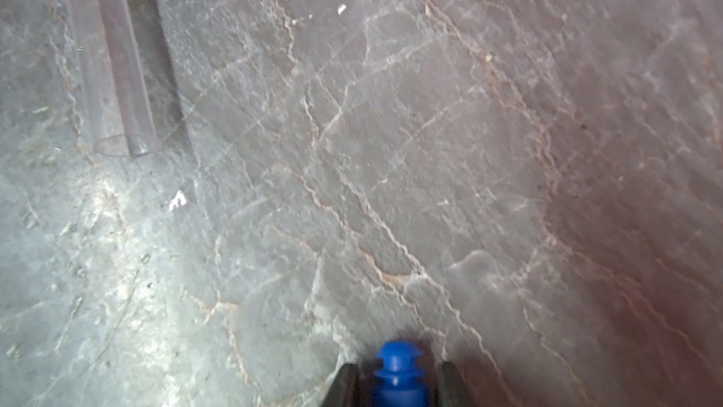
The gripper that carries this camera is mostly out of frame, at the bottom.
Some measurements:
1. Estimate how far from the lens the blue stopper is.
8.7cm
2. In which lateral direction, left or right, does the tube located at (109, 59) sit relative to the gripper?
left
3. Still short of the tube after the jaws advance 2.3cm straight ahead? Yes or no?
yes
